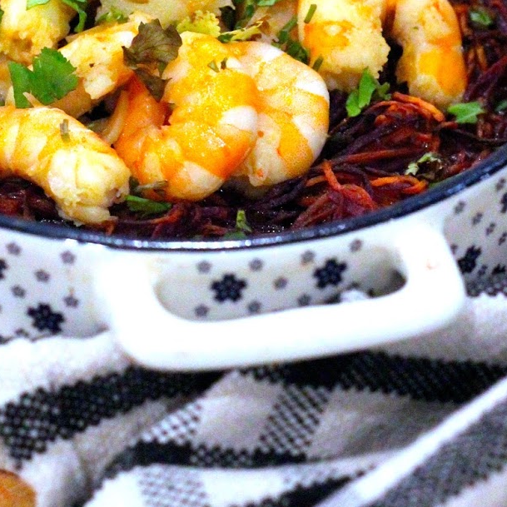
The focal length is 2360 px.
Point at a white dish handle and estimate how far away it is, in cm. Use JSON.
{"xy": [285, 325], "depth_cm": 55.3}
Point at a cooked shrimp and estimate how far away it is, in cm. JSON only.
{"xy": [21, 156], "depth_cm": 61.7}
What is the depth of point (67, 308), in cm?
58.2
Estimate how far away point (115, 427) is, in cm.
58.2
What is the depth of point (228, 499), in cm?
56.3
